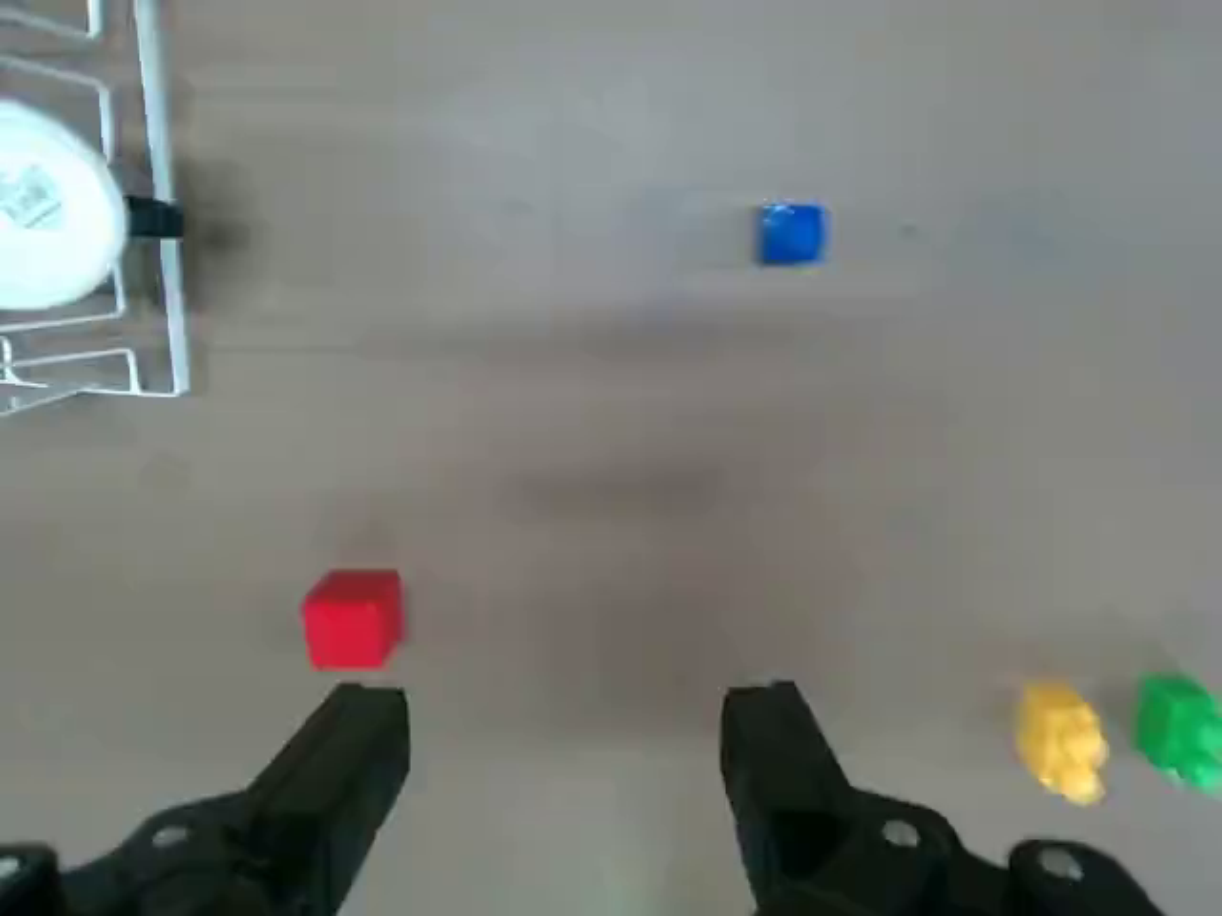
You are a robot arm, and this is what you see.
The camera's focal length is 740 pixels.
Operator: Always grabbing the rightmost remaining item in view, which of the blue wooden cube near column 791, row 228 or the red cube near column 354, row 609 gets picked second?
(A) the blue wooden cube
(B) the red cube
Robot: (B) the red cube
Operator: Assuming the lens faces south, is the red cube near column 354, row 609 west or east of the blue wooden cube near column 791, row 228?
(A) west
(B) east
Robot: (B) east
